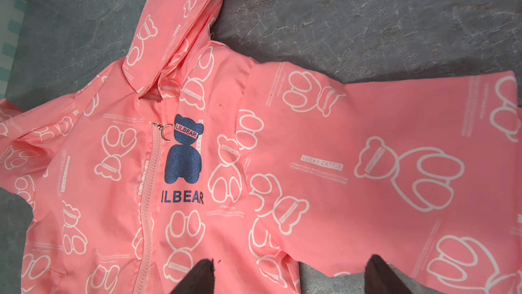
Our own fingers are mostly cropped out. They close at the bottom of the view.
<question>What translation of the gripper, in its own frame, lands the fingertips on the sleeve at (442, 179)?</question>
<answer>108 mm to the right; 4 mm up; 68 mm forward</answer>
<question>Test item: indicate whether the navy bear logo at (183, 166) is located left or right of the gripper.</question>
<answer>Left</answer>
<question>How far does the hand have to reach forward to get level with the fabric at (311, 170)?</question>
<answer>116 mm</answer>
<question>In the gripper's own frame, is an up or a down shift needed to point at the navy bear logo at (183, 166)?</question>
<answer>Down</answer>
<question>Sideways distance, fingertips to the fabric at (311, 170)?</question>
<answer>22 mm to the right</answer>
